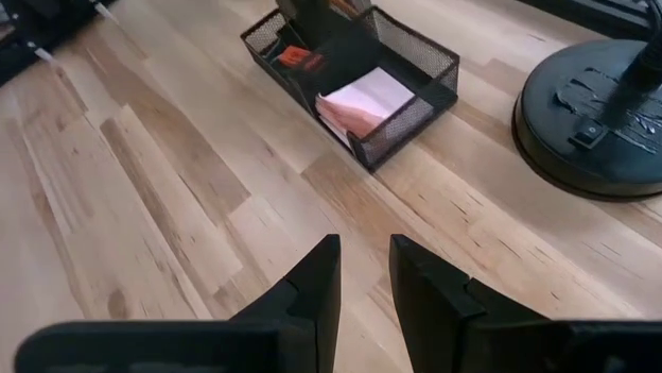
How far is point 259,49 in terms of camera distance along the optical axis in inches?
15.25

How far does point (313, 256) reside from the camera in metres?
0.088

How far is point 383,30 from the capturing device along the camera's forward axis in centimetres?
32.5

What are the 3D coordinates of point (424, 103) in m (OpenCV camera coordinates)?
(0.076, -0.067, 0.279)

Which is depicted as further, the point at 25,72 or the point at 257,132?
the point at 25,72

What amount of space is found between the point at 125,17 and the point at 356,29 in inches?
15.76

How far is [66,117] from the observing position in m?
0.452

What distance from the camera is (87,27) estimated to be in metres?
0.537

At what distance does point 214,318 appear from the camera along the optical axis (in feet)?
0.921

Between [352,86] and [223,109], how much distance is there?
148 millimetres

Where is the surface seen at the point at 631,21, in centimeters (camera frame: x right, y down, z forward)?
(24.6, -13.5, 27.8)

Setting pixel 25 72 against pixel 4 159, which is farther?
pixel 25 72

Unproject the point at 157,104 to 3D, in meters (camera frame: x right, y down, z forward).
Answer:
(-0.206, -0.097, 0.415)

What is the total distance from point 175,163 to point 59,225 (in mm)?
143

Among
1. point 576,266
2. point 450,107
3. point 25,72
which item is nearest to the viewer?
point 576,266

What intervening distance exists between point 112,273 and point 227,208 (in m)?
0.125

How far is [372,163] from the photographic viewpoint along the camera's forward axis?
29.2 cm

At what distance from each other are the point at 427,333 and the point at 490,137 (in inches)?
9.83

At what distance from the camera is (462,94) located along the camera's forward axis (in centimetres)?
31.1

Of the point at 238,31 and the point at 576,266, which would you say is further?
the point at 238,31

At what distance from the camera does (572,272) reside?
23.2 cm

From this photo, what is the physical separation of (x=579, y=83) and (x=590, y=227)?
0.107 m

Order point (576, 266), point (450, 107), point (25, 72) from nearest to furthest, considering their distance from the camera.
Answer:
point (576, 266) → point (450, 107) → point (25, 72)
